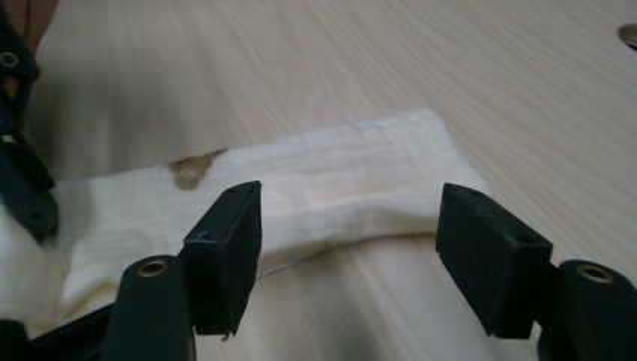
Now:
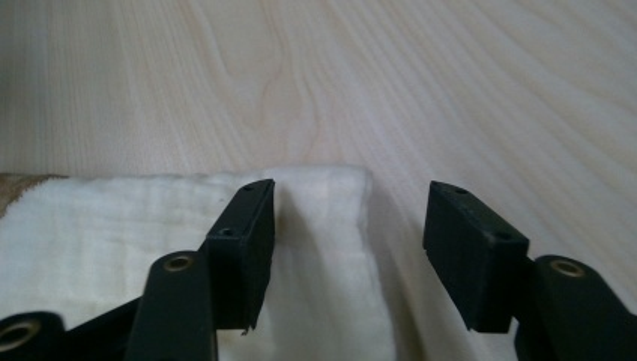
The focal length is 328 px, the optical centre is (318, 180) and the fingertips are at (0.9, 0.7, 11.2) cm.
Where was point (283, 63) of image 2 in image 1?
[300, 60]
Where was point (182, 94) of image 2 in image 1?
[234, 78]
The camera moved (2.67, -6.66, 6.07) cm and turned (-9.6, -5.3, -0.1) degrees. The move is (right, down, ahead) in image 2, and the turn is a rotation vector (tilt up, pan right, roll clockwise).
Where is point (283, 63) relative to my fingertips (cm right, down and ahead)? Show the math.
Match in image 1: (300, 60)
Lens distortion: small
Without the rotation = (300, 60) rotated by (9.6, 5.3, 0.1) degrees = (330, -7)
Shift in y = -7 - 63 = -70 px
Pixels from centre = -7 - 180 = -187 px
Depth = (focal length · move down - pixels from centre · move ahead) / shift = (328 · (-6.66) - (-187) · 6.07) / (-70) = (-2184.48 - (-1135.09)) / (-70) = -1049.39 / (-70) = 15.0 cm
Right of the camera = (x - centre x) · depth / focal length = (283 - 318) · 15.0 / 328 = -1.6 cm
Down from the camera = (y - centre y) · depth / focal length = (63 - 180) · 15.0 / 328 = -5.4 cm
Offset = (right, down, depth) - fingertips = (-1.6, -5.4, 15.0) - (0.9, 0.7, 11.2) = (-2.5, -6.1, 3.8) cm
Between the fingers? no
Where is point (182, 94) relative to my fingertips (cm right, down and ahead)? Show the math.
Match in image 1: (234, 78)
Lens distortion: small
Without the rotation = (234, 78) rotated by (9.6, 5.3, 0.1) degrees = (261, 16)
Shift in x = 261 - 182 = 79 px
Pixels from centre = 261 - 318 = -57 px
Depth = (focal length · move right - pixels from centre · move ahead) / shift = (328 · 2.67 - (-57) · 6.07) / 79 = (875.76 - (-345.99)) / 79 = 1221.75 / 79 = 15.5 cm
Right of the camera = (x - centre x) · depth / focal length = (182 - 318) · 15.5 / 328 = -6.4 cm
Down from the camera = (y - centre y) · depth / focal length = (94 - 180) · 15.5 / 328 = -4.1 cm
Offset = (right, down, depth) - fingertips = (-6.4, -4.1, 15.5) - (0.9, 0.7, 11.2) = (-7.3, -4.8, 4.3) cm
Between the fingers? no
